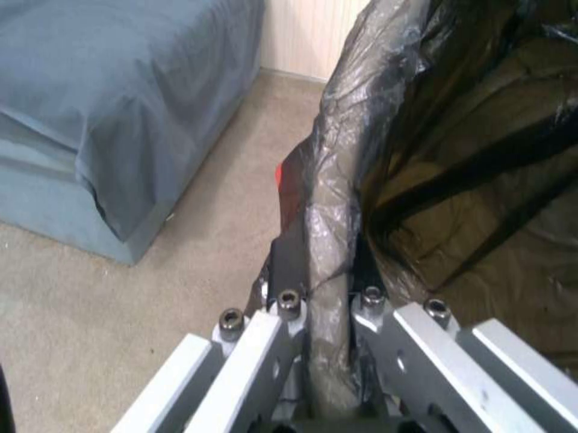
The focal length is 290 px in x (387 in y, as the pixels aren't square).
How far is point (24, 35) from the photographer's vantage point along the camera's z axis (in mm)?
422

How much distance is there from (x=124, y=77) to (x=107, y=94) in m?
0.036

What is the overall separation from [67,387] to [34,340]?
10.0 centimetres

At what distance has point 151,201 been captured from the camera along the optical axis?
0.486m

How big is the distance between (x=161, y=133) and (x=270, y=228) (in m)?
0.292

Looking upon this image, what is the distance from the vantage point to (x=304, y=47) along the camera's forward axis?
1.048 meters

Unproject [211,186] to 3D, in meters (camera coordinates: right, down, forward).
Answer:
(-0.193, -0.065, 0.737)

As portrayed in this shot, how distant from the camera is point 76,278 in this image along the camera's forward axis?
573mm

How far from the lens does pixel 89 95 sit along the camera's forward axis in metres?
0.370

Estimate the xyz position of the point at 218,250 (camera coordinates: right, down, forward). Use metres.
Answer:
(-0.151, 0.049, 0.638)

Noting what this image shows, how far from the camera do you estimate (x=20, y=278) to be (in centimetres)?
55.5

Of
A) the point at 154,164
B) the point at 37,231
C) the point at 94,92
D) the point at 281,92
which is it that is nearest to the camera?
the point at 94,92

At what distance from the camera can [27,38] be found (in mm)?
421

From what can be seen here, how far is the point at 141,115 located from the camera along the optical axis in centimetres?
42.4

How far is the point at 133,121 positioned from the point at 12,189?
28.1 cm

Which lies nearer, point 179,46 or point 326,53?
point 179,46

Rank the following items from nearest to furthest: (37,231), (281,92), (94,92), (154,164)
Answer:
(94,92) → (154,164) → (37,231) → (281,92)

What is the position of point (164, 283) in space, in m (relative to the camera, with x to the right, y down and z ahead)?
(-0.247, 0.095, 0.587)

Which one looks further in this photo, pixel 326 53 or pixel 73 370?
pixel 326 53

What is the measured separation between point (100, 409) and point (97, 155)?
30.0 cm

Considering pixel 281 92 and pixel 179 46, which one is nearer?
pixel 179 46

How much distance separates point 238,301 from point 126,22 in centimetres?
41.9

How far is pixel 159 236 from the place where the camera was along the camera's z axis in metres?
0.653
